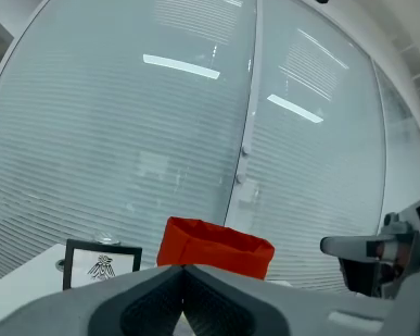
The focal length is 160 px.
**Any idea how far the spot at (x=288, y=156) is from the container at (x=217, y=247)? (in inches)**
21.3

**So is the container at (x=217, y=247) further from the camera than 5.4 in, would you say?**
yep

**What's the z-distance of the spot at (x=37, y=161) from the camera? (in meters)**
0.373

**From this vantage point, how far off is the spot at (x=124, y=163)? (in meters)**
0.463

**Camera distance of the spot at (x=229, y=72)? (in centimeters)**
59.2

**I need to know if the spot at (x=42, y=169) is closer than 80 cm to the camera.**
yep

